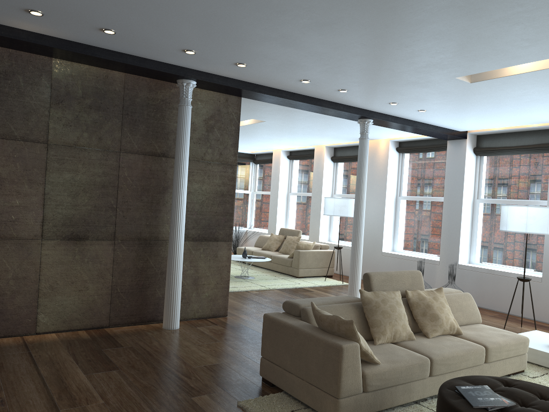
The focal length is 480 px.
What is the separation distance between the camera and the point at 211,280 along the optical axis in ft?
20.1

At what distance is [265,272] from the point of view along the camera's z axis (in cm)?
1038

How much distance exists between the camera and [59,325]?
5.11m

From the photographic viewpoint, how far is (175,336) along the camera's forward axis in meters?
5.25

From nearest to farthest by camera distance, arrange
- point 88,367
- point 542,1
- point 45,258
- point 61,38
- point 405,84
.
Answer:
point 542,1 → point 88,367 → point 61,38 → point 45,258 → point 405,84

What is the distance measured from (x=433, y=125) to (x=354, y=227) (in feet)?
7.45

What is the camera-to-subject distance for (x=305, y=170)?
501 inches

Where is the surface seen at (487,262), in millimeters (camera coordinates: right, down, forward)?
(3736, 992, 8335)

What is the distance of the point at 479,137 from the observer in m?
8.53

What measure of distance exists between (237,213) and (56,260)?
31.3ft

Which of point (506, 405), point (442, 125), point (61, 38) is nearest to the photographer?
point (506, 405)

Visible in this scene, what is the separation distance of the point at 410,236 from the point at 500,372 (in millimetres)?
5394

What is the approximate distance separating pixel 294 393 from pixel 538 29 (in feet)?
11.0

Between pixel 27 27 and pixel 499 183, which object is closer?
pixel 27 27

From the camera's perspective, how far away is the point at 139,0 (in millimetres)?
3585

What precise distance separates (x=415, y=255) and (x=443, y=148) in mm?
2193

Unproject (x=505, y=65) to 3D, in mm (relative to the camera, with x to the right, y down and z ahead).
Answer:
(2214, -1341, 4549)

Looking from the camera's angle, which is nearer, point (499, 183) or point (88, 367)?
point (88, 367)

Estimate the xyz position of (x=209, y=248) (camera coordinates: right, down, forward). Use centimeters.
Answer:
(-83, 54, 609)

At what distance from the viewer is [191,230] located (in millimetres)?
5937

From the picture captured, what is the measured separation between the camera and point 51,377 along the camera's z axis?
388cm

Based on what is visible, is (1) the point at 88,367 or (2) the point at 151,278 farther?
(2) the point at 151,278

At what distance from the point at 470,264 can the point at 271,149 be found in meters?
6.73
